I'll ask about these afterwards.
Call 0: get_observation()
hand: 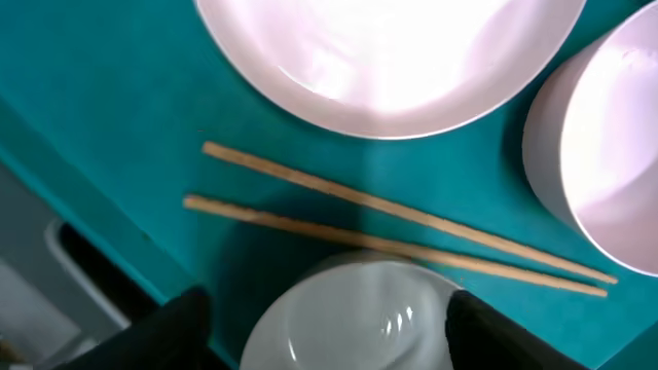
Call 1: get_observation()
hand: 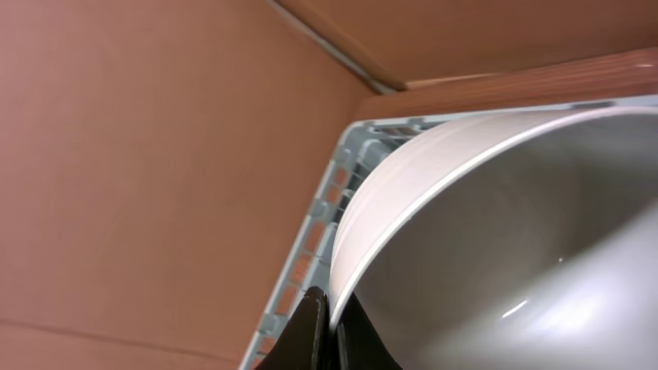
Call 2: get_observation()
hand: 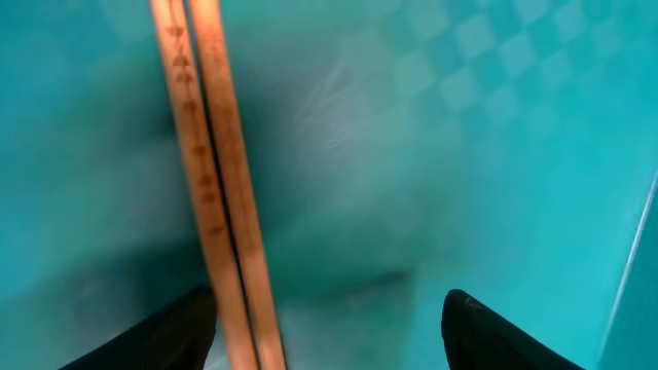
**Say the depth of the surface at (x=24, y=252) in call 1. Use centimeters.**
47.1

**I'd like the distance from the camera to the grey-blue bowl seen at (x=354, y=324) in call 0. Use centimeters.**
19.4

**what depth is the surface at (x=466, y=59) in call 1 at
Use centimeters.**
51.7

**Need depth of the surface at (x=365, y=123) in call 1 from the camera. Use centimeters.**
51.4

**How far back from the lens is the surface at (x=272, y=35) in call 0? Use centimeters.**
16.1

